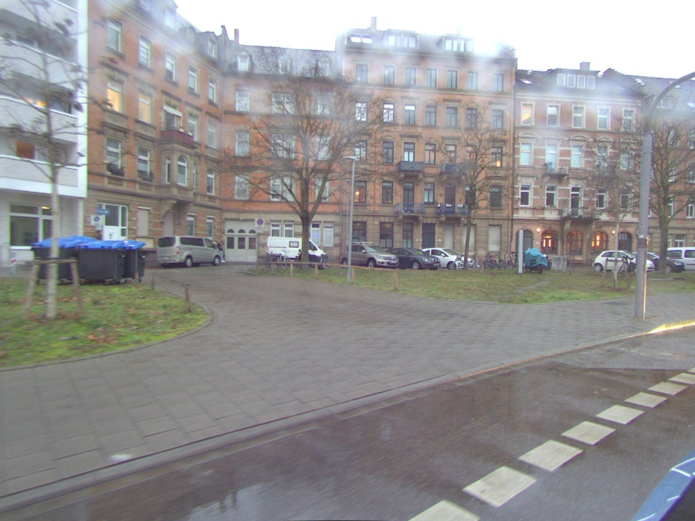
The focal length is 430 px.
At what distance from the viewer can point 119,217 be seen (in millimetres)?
27141

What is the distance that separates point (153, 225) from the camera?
29.7m

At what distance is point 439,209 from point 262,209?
1585 centimetres

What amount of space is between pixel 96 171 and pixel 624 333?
26911mm

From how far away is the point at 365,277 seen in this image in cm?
1910

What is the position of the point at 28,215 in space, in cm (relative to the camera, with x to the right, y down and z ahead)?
(-1743, -237, 2323)

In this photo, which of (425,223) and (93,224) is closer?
(93,224)

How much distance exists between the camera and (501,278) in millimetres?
20316

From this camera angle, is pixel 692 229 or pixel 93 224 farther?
pixel 692 229

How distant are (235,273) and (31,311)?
13.6 m

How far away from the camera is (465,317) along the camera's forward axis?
9162 mm

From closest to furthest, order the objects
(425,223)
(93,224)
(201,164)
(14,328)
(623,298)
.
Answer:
(14,328) → (623,298) → (93,224) → (201,164) → (425,223)

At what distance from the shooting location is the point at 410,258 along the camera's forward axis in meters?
26.2

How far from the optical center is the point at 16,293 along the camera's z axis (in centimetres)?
1119

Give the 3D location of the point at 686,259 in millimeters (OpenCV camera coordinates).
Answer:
(23541, -85, 30465)

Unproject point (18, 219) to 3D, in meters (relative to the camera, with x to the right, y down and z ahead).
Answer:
(-20.80, -2.51, 26.79)

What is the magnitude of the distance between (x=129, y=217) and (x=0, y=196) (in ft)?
22.8

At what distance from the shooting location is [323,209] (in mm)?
38000

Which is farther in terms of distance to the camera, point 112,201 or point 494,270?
point 112,201

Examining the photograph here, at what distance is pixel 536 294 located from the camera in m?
14.3

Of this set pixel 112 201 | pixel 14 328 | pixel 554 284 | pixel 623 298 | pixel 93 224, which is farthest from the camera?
pixel 112 201

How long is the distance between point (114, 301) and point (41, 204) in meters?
18.3

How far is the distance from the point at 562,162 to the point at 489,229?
30.7 ft
